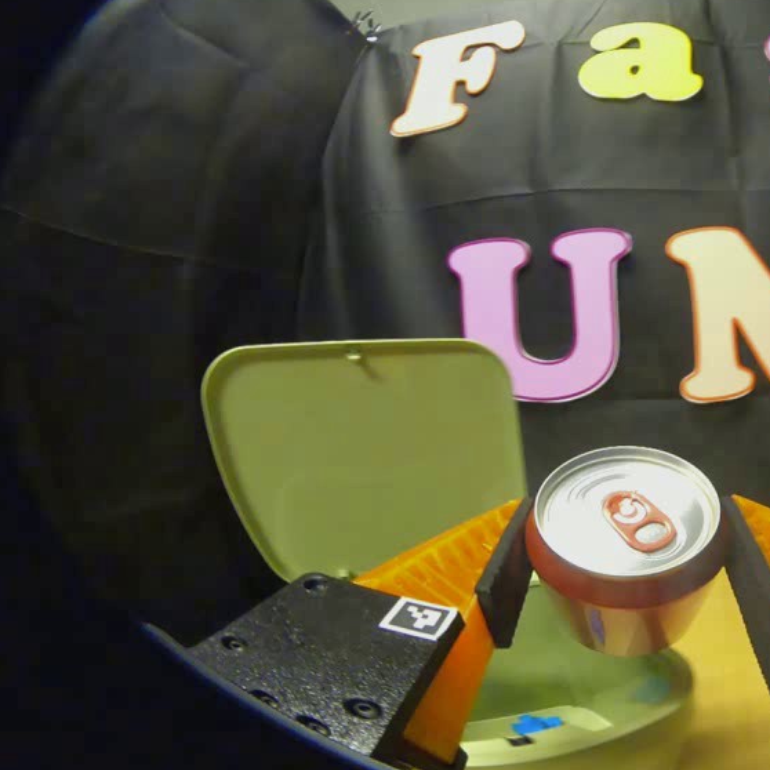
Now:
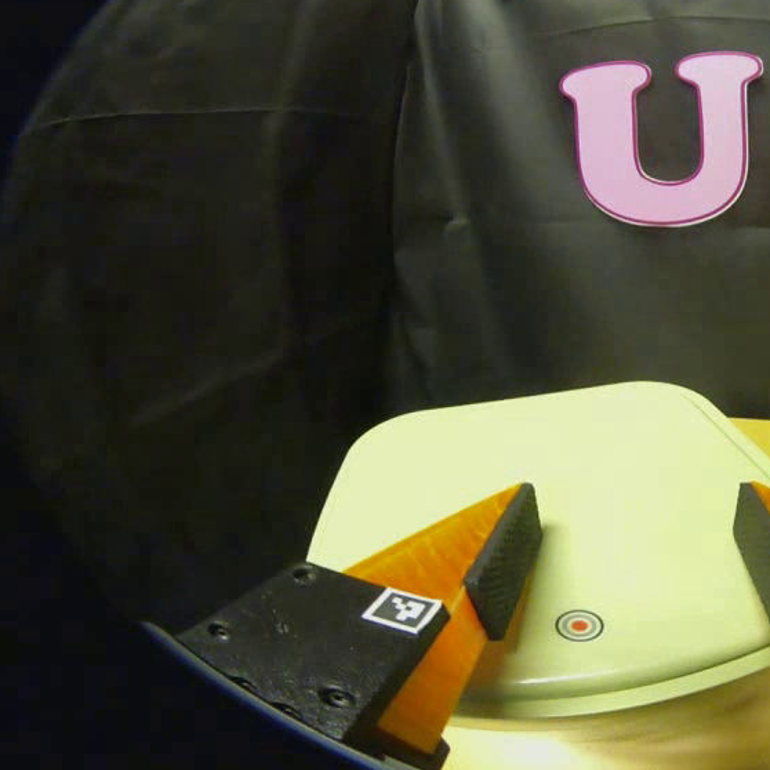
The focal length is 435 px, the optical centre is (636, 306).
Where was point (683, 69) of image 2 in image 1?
[558, 248]
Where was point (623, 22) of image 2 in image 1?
[505, 195]
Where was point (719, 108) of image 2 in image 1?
[590, 288]
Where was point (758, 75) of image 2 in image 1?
[626, 251]
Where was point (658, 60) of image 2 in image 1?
[536, 237]
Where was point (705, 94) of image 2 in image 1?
[577, 274]
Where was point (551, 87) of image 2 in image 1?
[440, 261]
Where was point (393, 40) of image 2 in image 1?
[301, 194]
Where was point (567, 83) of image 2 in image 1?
[454, 258]
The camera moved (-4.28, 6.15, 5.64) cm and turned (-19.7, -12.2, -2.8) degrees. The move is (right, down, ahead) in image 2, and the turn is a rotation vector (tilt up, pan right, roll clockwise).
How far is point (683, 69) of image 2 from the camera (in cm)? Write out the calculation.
Same point in image 1: (558, 248)
Lens distortion: too large to triangulate
Depth by eye ~ 53.0 cm
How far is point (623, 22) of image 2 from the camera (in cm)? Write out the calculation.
Same point in image 1: (505, 195)
Lens distortion: too large to triangulate
Depth by eye ~ 53.0 cm
